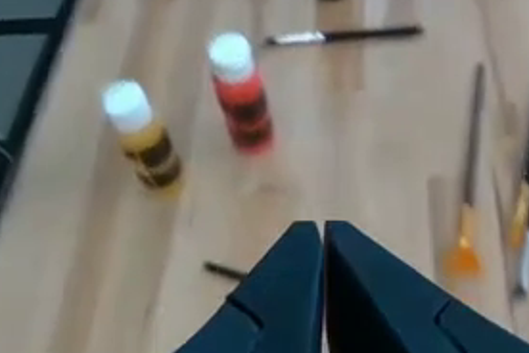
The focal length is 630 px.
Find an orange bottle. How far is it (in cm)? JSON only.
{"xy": [232, 68], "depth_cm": 39.6}
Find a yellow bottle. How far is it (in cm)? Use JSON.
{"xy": [148, 148], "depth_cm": 40.8}
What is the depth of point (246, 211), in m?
0.440
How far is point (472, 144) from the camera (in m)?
0.443
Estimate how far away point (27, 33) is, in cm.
182.6
